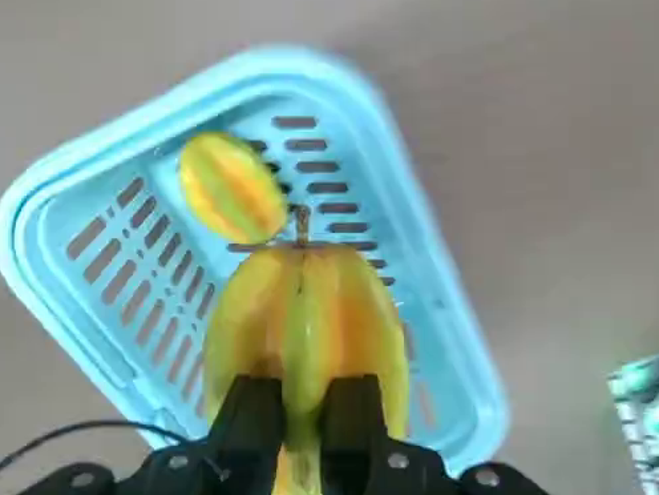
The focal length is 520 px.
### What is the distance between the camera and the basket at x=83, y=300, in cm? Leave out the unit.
31.8

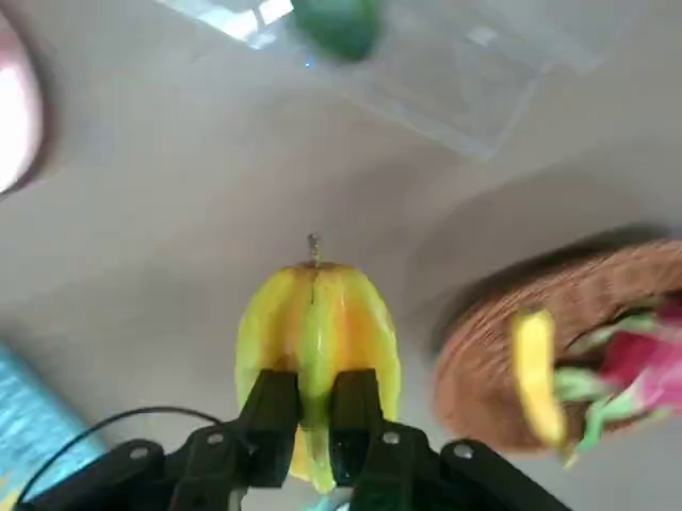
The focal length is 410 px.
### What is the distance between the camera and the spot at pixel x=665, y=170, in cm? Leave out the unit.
39.2

